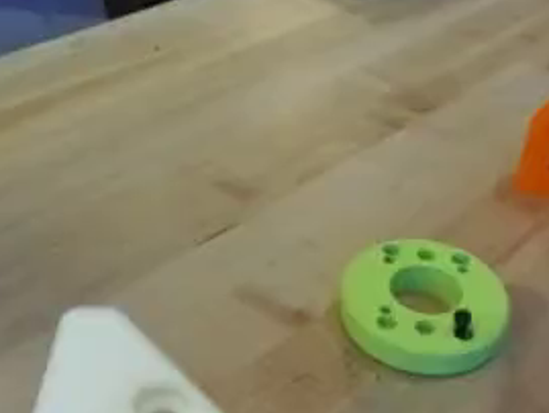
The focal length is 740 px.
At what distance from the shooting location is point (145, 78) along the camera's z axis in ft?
2.06

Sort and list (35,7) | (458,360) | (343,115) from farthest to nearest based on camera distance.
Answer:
(35,7) > (343,115) > (458,360)

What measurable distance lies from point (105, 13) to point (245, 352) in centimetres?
155.2

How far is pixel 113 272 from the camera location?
0.43 meters

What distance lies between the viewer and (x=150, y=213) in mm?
480

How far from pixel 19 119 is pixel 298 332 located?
30.2 centimetres

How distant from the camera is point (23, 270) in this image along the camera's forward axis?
43.2 cm

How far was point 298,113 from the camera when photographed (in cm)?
59.1

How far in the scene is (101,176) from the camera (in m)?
0.51

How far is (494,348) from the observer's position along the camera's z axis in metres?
0.38

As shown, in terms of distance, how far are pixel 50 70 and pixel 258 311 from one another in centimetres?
34.1

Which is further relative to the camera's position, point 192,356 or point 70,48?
point 70,48

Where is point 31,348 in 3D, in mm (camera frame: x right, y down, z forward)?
(-127, 74, 384)

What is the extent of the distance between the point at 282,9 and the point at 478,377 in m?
0.48

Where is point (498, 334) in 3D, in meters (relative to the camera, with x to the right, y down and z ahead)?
(0.114, 0.065, 0.380)

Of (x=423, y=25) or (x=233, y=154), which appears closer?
(x=233, y=154)

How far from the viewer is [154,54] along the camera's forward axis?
66.9cm

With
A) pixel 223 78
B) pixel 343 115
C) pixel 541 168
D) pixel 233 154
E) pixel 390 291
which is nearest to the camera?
pixel 390 291

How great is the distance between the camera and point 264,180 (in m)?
0.51

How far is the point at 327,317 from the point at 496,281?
0.09 meters

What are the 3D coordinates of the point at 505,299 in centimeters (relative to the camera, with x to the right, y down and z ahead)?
(12.2, 5.0, 39.8)

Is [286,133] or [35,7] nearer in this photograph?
[286,133]

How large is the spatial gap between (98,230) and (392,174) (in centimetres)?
20.6
